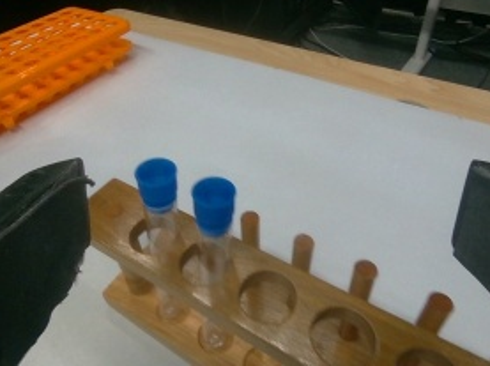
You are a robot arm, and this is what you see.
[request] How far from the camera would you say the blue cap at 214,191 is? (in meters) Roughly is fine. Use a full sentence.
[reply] The camera sees the blue cap at 214,191 at a depth of 0.14 meters.
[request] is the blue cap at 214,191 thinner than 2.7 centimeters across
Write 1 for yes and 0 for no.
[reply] 1
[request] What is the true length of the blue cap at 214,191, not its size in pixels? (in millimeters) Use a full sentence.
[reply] The longest measurement of the blue cap at 214,191 is around 22 millimeters.
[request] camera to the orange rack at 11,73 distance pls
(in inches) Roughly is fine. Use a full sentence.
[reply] Relative to the camera, the orange rack at 11,73 sits at a depth of 16 inches.
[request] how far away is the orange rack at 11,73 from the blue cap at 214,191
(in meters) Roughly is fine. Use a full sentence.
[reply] The 3D distance between the blue cap at 214,191 and the orange rack at 11,73 comes to 0.35 meters.
